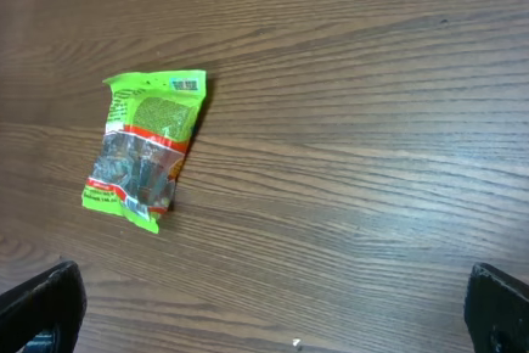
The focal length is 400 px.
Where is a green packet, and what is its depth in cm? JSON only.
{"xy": [156, 97], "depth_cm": 42.9}
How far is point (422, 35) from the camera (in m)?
0.34
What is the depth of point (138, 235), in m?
0.44
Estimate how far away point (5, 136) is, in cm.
59.9
